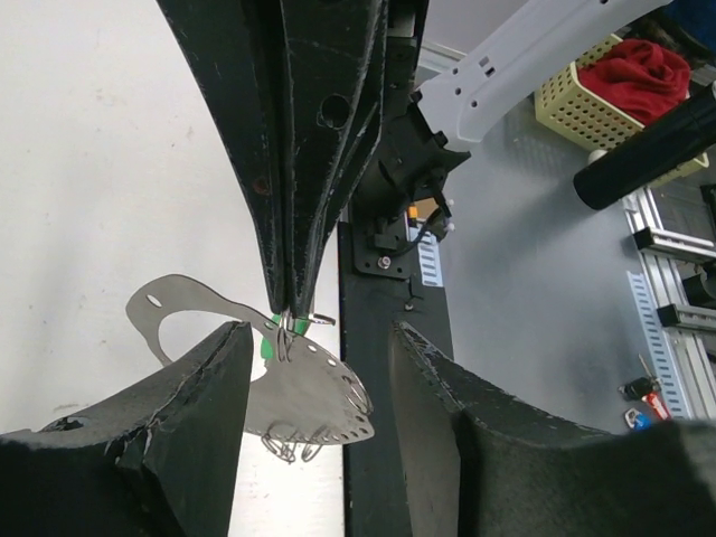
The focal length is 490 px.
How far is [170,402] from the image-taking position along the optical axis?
0.269 ft

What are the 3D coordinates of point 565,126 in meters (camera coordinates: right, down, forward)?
(0.326, -0.224, 0.789)

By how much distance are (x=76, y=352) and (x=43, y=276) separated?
0.071 metres

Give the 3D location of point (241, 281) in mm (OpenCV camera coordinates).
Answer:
(-113, 12, 462)

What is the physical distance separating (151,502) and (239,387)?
6.4cm

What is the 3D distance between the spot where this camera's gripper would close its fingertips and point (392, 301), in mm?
387

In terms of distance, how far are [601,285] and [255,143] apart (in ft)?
2.243

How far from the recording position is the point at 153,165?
18.50 inches

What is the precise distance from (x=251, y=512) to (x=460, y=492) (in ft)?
1.210

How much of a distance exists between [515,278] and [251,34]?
1.874ft

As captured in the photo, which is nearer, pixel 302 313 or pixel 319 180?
pixel 319 180

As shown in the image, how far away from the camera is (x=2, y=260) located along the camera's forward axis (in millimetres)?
376

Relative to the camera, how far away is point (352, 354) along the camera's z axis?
1.593ft

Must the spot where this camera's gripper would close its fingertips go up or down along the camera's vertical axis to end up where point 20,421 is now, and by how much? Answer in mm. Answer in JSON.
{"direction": "down", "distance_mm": 94}

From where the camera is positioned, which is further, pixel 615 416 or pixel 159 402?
pixel 615 416

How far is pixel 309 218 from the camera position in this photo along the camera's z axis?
15.0 cm

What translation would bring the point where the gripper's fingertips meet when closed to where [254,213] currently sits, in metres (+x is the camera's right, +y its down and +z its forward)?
(-0.021, -0.037, 0.002)

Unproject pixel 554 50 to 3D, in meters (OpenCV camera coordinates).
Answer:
(0.149, -0.166, 0.381)

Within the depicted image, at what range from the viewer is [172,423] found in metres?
0.073

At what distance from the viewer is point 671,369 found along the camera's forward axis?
2.304 feet

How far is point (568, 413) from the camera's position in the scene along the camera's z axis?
0.584 meters

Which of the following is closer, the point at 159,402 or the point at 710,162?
the point at 159,402

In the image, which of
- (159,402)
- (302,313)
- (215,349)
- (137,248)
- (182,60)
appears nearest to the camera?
(159,402)

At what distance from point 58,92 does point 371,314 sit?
38.4 cm

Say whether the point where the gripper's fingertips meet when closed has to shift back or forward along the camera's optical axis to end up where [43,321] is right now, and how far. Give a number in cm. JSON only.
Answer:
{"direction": "forward", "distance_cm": 22.3}

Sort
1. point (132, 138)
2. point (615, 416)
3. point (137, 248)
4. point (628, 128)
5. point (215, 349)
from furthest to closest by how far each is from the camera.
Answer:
1. point (628, 128)
2. point (615, 416)
3. point (132, 138)
4. point (137, 248)
5. point (215, 349)

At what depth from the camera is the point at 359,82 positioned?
122 mm
